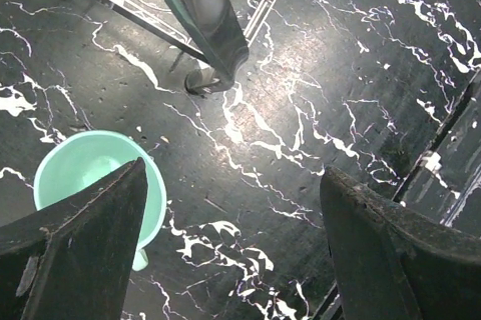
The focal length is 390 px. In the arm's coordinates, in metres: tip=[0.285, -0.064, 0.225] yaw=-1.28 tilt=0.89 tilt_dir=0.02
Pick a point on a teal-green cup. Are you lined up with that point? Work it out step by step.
Teal-green cup: pixel (88, 155)
Going straight down, the gripper lands at: (163, 140)
Offset right in the picture ≈ -0.061 m
Offset up in the picture ≈ -0.010 m
Picture right, in the arm's axes = (cos(yaw), sin(yaw)) = (cos(-1.28), sin(-1.28)) = (0.287, -0.958)
Picture up, in the arm's axes = (-sin(yaw), cos(yaw)) = (0.958, 0.287)
Move = offset right · picture right + offset up · picture up = -0.061 · (0.287, -0.958) + (-0.010) · (0.958, 0.287) = (-0.027, 0.056) m
New position = tip + move = (0.285, -0.064) + (-0.027, 0.056) = (0.258, -0.008) m
Length of the move = √((-0.027)² + 0.056²) = 0.062 m
Lined up (within 0.02 m)? 0.062 ≥ 0.02, so no
